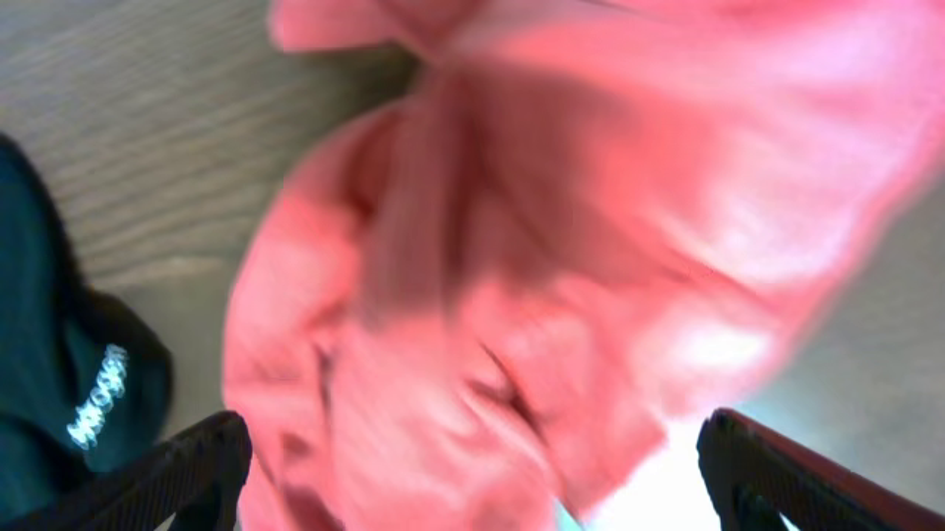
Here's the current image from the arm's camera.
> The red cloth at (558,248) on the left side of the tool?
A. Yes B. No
B. No
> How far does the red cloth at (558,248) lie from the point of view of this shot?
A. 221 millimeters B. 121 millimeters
A. 221 millimeters
